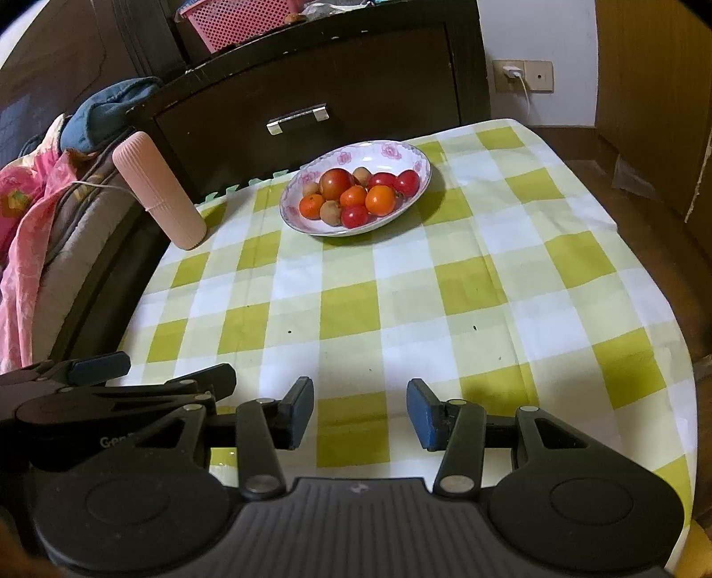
<question>camera to the surface at [322, 309] distance pls
[meters]</question>
<answer>0.312</answer>
<question>Estimate how far from the lens the surface at [530, 56] is. [meters]</question>
<answer>0.575</answer>
<question>the surface at [557, 162] further than 0.7 meters from cam</question>
<answer>no</answer>
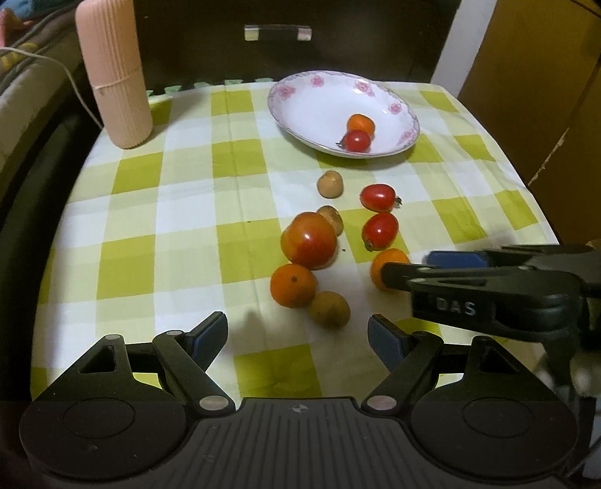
<question>camera to the surface at [289, 376] distance pls
[meters]</question>
<answer>0.183</answer>
<question>Estimate how far from the lens the surface at [209, 44] is. [meters]</question>
<answer>0.312</answer>
<question>the surface at [484, 116] further than 2 meters from cam</question>
<answer>no</answer>
